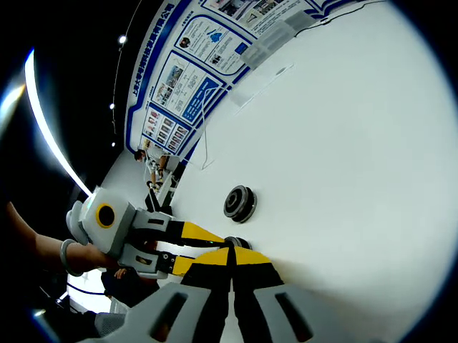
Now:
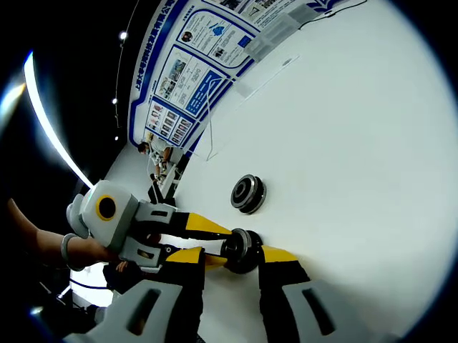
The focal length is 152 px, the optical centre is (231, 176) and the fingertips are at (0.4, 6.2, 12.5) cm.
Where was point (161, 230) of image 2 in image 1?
[158, 237]
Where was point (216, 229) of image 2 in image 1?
[209, 237]
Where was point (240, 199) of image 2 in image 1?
[232, 209]
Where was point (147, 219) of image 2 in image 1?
[144, 227]
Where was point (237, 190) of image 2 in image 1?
[230, 200]
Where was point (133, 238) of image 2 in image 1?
[131, 245]
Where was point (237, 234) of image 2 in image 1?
[229, 242]
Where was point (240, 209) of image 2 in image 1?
[232, 218]
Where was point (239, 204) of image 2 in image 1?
[231, 214]
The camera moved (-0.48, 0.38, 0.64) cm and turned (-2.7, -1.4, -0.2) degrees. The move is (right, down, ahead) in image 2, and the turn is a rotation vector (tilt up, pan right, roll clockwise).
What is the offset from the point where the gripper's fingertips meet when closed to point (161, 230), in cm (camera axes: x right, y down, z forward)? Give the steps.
Match in image 1: (158, 237)
Lens distortion: too large to triangulate
Estimated depth ≈ 15.5 cm
Right of the camera ≈ -8.2 cm
Down from the camera ≈ 6.3 cm
From the fingertips = (right, down, depth) - fingertips = (-8.2, 6.3, 15.5) - (0.4, 6.2, 12.5) = (-8.6, 0.1, 3.0) cm
Between the fingers? no
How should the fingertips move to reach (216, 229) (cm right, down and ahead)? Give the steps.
Match in image 1: (209, 237)
Lens distortion: small
Without the rotation = (209, 237) rotated by (2.7, 1.4, 0.2) degrees = (213, 229)
Shift in x = 213 - 216 = -3 px, too small to triangulate
Estimated depth ≈ 13.8 cm
Right of the camera ≈ -1.4 cm
Down from the camera ≈ 5.0 cm
From the fingertips = (right, down, depth) - fingertips = (-1.4, 5.0, 13.8) - (0.4, 6.2, 12.5) = (-1.8, -1.2, 1.3) cm
Between the fingers? maybe
